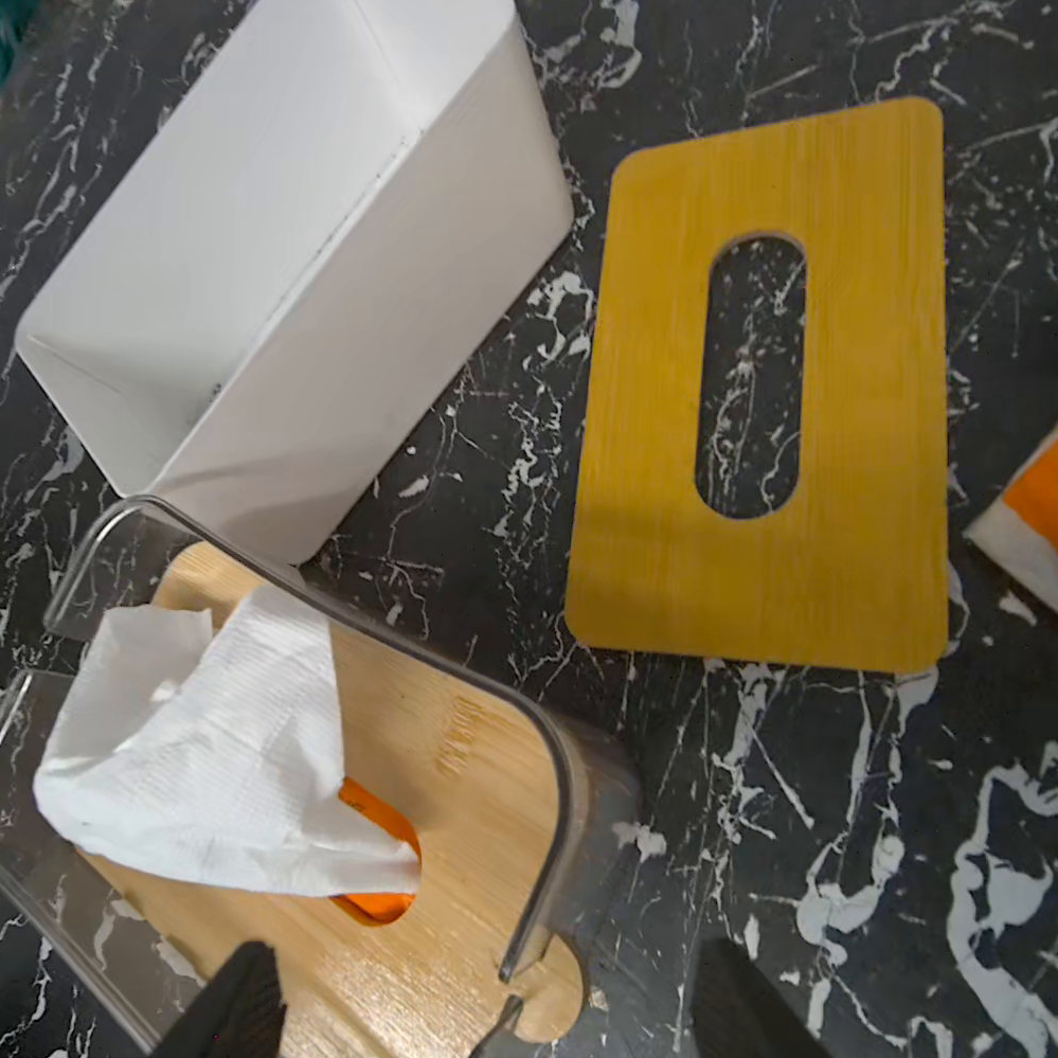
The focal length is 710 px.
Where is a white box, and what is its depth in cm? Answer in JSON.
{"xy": [274, 376], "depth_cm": 25.5}
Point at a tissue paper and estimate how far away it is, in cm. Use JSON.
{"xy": [190, 773], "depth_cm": 17.0}
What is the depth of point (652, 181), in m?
0.31
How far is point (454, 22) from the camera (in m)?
0.27
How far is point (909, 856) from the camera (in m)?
0.21
